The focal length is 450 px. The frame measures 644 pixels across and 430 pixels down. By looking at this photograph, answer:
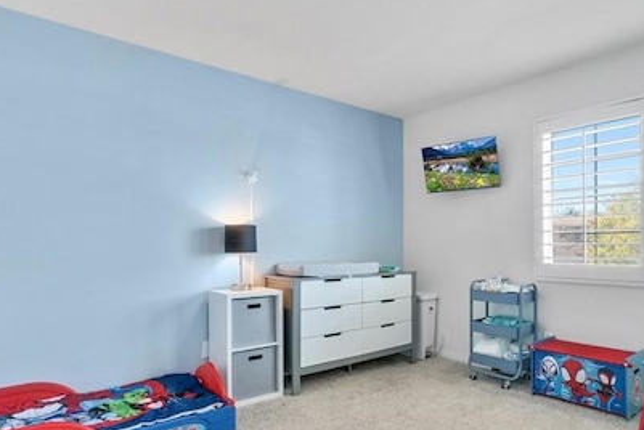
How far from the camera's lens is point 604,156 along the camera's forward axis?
10.0 feet

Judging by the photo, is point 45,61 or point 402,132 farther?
point 402,132

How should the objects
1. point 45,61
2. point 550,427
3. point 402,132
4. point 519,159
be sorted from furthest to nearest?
point 402,132 → point 519,159 → point 45,61 → point 550,427

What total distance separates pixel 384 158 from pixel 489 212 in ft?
4.24

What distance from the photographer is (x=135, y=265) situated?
3.21 m

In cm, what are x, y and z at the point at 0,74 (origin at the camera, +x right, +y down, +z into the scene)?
(-184, -80, 287)

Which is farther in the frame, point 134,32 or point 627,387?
point 134,32

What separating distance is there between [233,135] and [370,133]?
1.49m

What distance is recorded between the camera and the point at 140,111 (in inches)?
131

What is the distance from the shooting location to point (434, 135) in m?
4.49

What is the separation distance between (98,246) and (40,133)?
29.6 inches

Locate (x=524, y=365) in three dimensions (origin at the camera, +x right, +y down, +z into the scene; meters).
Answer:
(1.64, 1.22, 3.37)

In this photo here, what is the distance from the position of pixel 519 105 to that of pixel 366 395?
8.83 feet

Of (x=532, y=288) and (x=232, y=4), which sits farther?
(x=532, y=288)

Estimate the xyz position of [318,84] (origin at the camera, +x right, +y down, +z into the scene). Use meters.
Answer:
(-0.01, -1.10, 3.93)

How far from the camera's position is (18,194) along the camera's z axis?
2.86 metres

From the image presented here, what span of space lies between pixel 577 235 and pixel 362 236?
1.99m

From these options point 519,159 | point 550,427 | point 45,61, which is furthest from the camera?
point 519,159

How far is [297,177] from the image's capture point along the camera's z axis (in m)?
4.09

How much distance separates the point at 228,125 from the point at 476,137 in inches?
86.3

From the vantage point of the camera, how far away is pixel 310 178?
4.17 m

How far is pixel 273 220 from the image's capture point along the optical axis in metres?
3.92

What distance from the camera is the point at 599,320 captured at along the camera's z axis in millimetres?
3079
